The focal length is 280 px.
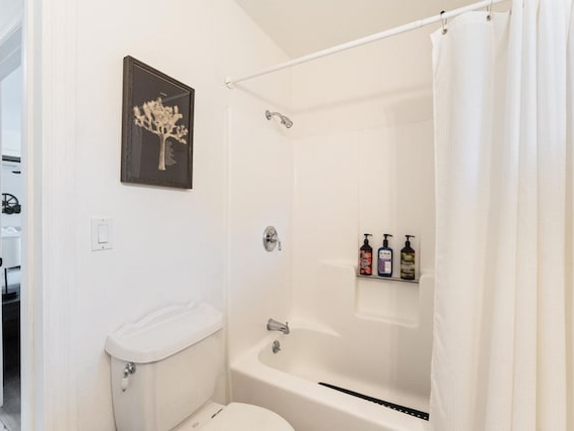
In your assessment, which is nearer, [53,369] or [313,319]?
[53,369]

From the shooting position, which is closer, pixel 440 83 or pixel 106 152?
pixel 106 152

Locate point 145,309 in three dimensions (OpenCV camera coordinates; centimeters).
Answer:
(-56, 37, 109)

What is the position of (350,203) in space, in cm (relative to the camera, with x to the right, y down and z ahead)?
(44, -8, 196)

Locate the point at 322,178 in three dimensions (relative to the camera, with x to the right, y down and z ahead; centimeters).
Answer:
(25, -27, 206)

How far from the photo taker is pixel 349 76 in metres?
1.98

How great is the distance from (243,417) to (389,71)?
207 centimetres

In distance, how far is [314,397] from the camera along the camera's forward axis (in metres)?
1.20

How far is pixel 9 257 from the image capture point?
2.76 meters

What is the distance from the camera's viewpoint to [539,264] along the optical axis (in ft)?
3.03

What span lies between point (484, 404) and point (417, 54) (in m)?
1.85

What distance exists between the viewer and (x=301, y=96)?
7.01 feet

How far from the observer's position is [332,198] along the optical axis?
79.8 inches

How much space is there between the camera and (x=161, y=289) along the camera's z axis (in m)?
1.15

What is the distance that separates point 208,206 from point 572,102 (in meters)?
1.39

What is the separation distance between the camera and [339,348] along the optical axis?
1.90 meters

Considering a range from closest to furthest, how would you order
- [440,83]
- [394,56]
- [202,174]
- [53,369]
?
[53,369]
[440,83]
[202,174]
[394,56]

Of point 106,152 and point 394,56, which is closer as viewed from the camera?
point 106,152

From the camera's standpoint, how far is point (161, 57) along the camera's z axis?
3.74ft

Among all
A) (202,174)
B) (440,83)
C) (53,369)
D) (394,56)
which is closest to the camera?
(53,369)

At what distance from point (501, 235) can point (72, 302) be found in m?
1.41

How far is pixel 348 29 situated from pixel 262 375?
2047mm

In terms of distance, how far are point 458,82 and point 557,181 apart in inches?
18.5
